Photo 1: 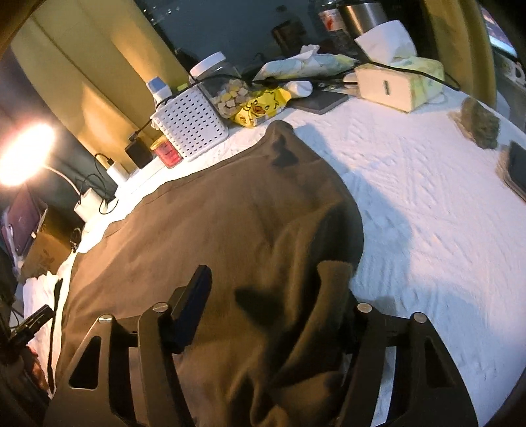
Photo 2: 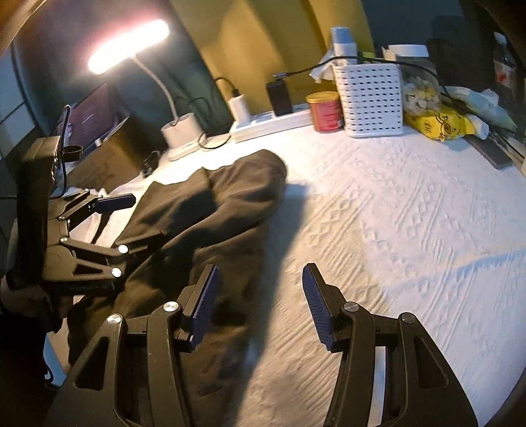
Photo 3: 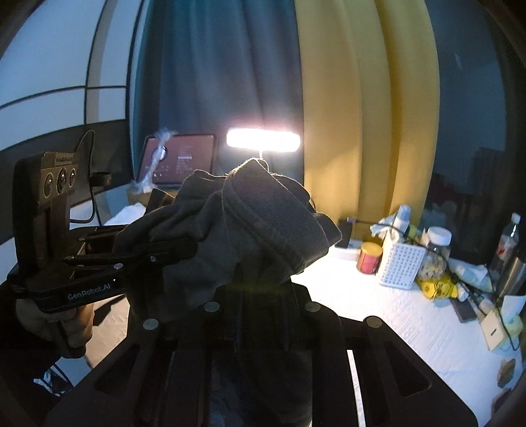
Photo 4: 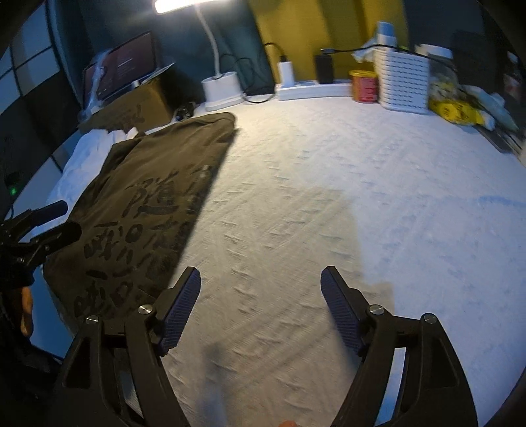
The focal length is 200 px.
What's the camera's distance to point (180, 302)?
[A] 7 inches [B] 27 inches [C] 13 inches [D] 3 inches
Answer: D
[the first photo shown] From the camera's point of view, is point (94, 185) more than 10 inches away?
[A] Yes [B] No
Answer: A
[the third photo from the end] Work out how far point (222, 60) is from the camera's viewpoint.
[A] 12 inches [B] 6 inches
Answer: A
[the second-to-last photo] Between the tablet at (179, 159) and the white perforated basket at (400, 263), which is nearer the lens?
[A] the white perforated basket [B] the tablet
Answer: A
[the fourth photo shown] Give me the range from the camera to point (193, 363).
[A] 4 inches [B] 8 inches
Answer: A
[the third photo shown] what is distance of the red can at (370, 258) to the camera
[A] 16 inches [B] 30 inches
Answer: A
